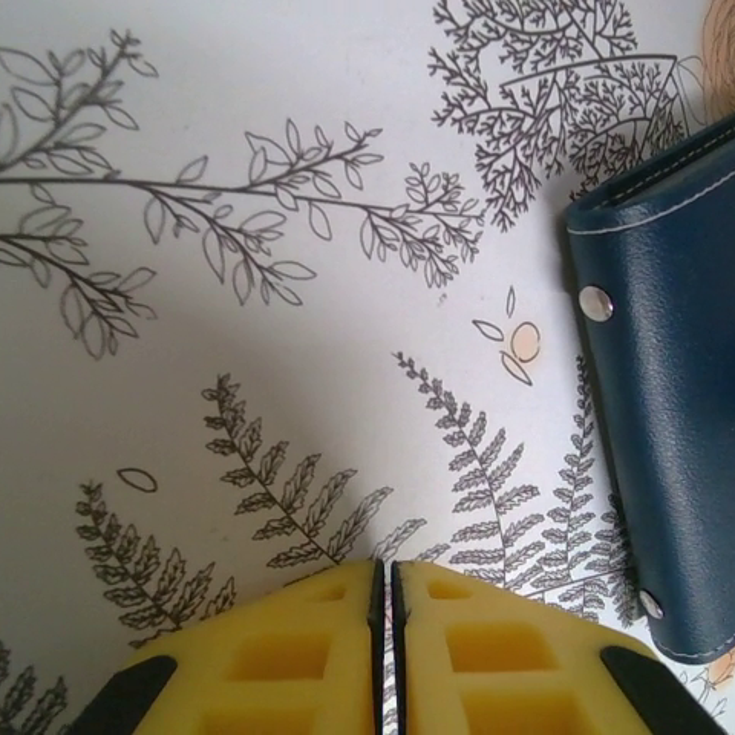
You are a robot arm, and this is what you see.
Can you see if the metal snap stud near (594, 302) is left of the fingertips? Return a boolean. false
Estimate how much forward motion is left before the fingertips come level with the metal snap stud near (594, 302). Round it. roughly 3 cm
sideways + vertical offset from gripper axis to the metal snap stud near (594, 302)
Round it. right: 4 cm and up: 4 cm
